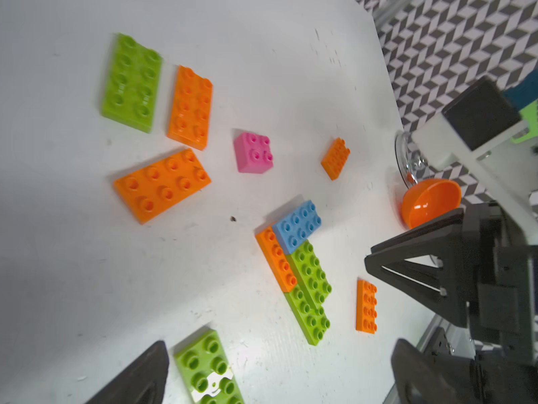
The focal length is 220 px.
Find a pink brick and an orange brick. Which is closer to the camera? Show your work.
Pink brick: at (253, 153), depth ≈ 22.0 cm
Orange brick: at (159, 186), depth ≈ 16.8 cm
Compare the depths: 16.8 < 22.0
Closer: orange brick
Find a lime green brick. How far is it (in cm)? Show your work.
Location: (136, 62)
Endpoints: (125, 124), (138, 44)
Size in pixels = √((138 - 125)² + (124 - 44)²) = 81 px
True size ≈ 6.4 cm
Distance = focal length × true size / size in pixels = 220 × 6.4 / 81 = 17.4 cm
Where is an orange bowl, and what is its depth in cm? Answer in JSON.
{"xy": [432, 197], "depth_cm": 44.8}
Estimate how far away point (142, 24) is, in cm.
19.3
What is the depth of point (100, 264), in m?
0.145
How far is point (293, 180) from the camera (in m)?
0.281
